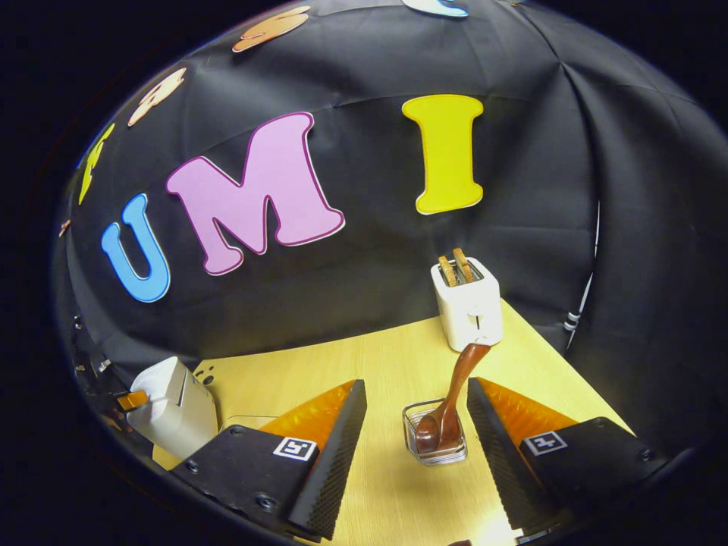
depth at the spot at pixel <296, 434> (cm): 8.3
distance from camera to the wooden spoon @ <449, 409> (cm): 24.0
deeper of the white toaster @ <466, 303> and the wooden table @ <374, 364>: wooden table
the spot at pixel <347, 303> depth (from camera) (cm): 61.4
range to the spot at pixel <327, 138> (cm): 39.9
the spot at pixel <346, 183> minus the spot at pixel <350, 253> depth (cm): -8.8
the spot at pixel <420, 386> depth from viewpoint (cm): 42.4
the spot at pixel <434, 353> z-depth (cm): 50.3
